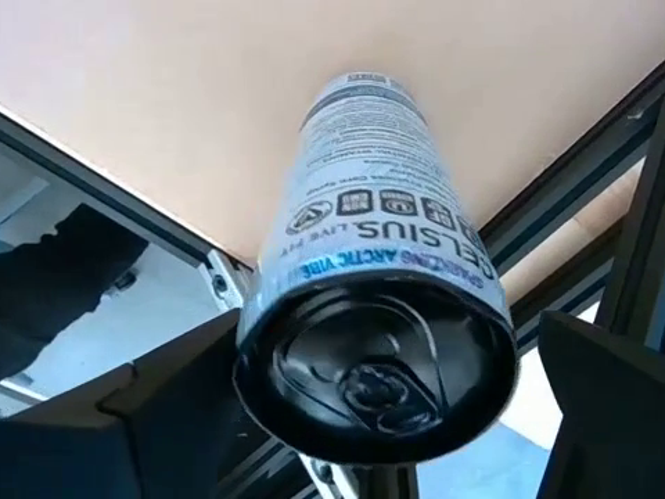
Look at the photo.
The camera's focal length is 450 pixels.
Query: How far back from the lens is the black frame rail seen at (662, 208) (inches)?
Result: I'd estimate 5.8 inches.
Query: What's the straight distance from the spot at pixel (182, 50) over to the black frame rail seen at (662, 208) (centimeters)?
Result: 20.8 centimeters
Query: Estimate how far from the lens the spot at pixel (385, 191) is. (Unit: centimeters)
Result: I'd estimate 8.4 centimeters.
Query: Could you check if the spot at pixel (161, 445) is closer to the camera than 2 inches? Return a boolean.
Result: false
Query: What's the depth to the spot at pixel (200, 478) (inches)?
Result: Looks like 3.2 inches.
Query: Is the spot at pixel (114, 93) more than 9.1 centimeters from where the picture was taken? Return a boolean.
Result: true
